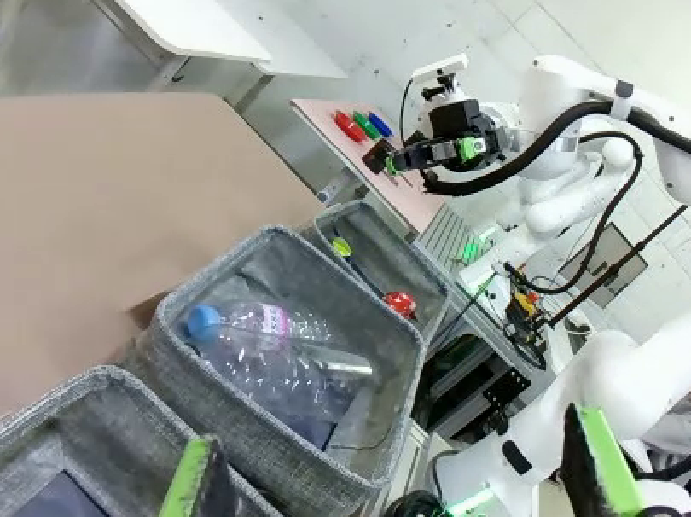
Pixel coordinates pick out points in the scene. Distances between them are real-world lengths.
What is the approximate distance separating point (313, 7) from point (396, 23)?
0.467 m

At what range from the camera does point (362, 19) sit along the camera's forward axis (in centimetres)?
318.2

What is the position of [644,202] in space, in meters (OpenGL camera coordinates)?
(1.510, 0.293, -2.880)

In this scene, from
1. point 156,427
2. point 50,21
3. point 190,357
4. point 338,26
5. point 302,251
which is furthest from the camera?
point 338,26

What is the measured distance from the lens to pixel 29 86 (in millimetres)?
1944

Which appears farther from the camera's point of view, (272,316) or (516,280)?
(516,280)

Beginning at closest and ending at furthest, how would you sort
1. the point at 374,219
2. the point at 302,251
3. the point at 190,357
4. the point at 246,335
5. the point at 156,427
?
1. the point at 156,427
2. the point at 190,357
3. the point at 246,335
4. the point at 302,251
5. the point at 374,219

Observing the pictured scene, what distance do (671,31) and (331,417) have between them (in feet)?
10.028

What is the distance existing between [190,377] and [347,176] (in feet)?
5.612

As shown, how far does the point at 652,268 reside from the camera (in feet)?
9.785

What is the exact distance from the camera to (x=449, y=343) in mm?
2410

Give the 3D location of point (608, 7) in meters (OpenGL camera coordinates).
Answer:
(1.351, 1.313, -2.833)

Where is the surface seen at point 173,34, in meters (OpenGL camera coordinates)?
(-0.362, 0.467, -1.205)

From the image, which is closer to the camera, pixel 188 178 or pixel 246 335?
pixel 246 335

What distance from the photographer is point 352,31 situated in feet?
10.580

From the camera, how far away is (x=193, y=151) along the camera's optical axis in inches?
34.35

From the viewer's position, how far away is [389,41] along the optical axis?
320.1 centimetres

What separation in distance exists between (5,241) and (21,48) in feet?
5.921

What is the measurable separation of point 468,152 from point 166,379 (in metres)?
0.481

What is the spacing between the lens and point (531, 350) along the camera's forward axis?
2.043m

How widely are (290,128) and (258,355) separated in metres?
2.985

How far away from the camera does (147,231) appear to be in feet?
2.138

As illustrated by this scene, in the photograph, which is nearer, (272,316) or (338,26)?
(272,316)
